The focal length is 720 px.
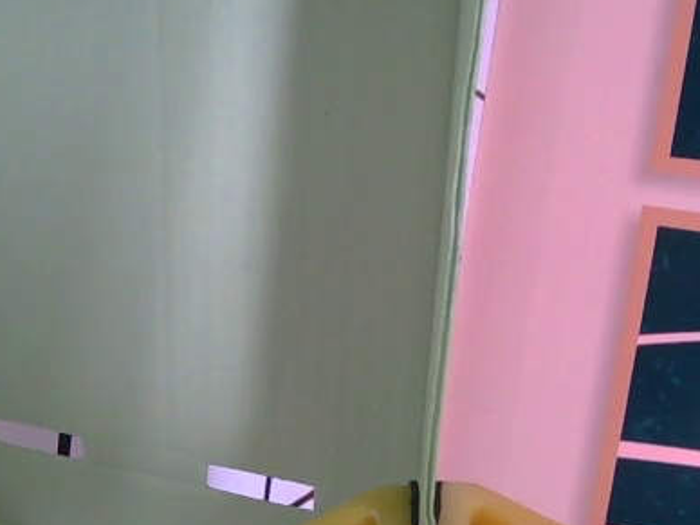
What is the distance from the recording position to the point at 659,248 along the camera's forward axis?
16.83 inches

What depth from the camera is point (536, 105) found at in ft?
1.50

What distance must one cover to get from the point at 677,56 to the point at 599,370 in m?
0.20

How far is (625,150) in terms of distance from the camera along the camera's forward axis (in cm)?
43.4

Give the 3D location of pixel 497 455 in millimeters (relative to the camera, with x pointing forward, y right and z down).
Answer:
(473, 99, 130)

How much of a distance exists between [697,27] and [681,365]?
20.7cm

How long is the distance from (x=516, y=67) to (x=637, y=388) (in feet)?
0.72

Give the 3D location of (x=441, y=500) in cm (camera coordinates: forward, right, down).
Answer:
(8.3, 1.1, 2.8)

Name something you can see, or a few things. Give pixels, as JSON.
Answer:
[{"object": "paper box", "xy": [161, 188]}]

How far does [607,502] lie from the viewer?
0.44 m

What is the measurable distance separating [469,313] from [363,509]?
0.40 meters

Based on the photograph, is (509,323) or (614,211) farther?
(509,323)

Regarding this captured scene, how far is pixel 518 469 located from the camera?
1.533 feet

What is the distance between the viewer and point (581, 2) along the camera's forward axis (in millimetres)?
443

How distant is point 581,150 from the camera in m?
0.45

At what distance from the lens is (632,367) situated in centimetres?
43.6
